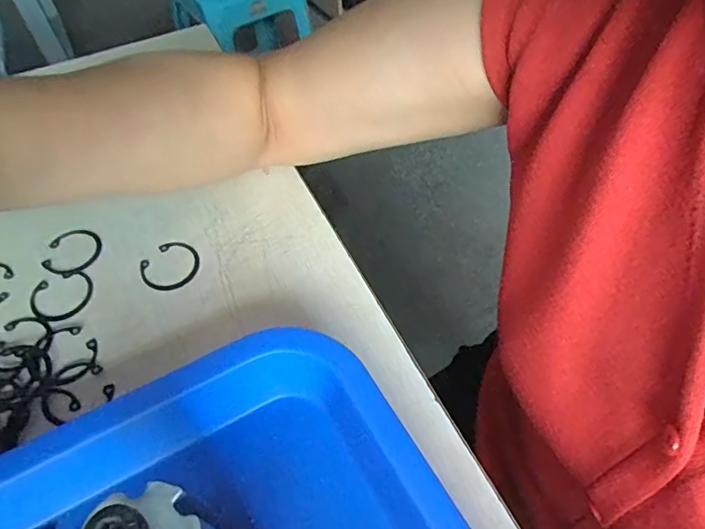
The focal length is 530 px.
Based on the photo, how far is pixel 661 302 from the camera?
0.643 ft

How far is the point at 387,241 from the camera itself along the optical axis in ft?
4.08

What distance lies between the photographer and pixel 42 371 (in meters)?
0.29

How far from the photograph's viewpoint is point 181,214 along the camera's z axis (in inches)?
13.80

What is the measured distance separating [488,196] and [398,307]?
0.35m

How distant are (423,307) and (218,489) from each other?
0.95 m

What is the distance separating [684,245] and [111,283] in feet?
0.99

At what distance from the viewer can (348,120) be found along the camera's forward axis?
296 millimetres

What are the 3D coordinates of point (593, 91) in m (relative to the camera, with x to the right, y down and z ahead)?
(0.093, -0.067, 0.203)

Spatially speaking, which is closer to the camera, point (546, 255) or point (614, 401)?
point (614, 401)

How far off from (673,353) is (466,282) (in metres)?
1.01

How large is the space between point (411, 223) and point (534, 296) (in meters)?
1.01

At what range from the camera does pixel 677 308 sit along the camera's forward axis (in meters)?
0.19

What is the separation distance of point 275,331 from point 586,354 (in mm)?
146

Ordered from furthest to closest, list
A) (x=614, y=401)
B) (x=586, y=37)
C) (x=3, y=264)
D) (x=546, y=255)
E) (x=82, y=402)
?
(x=3, y=264) > (x=82, y=402) > (x=546, y=255) > (x=614, y=401) > (x=586, y=37)

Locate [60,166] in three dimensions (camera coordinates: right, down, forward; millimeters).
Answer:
(-119, -40, 216)

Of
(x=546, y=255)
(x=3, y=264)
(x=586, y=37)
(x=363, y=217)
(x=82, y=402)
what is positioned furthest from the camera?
(x=363, y=217)

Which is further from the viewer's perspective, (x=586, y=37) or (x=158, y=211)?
(x=158, y=211)

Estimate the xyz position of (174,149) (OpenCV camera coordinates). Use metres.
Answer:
(-0.093, -0.060, 0.276)

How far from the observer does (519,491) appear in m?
0.34

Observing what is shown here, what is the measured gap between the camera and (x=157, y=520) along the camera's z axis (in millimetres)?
134

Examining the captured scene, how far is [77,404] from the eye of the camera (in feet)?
0.92
